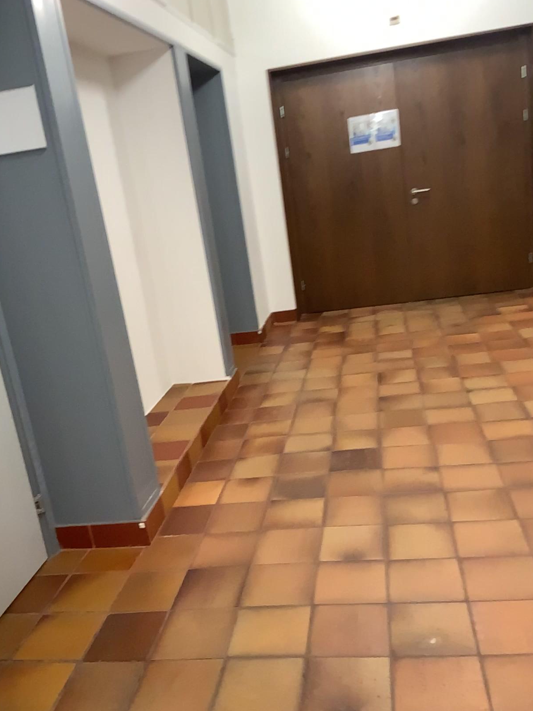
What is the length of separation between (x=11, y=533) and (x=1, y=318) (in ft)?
2.69

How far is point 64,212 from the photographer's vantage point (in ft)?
8.34

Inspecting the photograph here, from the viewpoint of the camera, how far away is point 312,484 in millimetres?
3191

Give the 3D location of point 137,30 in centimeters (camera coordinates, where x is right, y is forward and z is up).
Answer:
(-66, 357, 165)

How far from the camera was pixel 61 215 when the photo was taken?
2.55 m

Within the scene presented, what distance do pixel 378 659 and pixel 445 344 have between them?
10.6 ft

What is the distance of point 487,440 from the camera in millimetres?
3339

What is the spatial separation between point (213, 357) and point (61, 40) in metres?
2.41

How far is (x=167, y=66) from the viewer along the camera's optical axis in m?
4.11

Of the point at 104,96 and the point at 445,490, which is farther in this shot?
the point at 104,96

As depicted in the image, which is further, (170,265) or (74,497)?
(170,265)

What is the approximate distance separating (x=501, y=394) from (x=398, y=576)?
1.79 metres

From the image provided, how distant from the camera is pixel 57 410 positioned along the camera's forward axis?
277 cm

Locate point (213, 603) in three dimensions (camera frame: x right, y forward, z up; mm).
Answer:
(-183, 2393, -852)

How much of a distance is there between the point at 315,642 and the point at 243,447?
5.39 ft

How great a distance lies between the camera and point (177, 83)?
13.6 ft

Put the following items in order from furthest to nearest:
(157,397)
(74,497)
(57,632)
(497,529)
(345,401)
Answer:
(157,397) > (345,401) > (74,497) > (497,529) > (57,632)

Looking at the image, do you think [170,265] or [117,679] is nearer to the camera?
[117,679]

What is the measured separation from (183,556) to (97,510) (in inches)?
17.0

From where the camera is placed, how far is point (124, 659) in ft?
7.11

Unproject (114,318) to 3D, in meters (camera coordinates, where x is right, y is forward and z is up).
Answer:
(-0.60, 2.77, 0.15)

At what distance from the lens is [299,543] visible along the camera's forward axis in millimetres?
2705

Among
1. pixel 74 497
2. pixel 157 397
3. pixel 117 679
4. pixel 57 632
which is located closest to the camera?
pixel 117 679
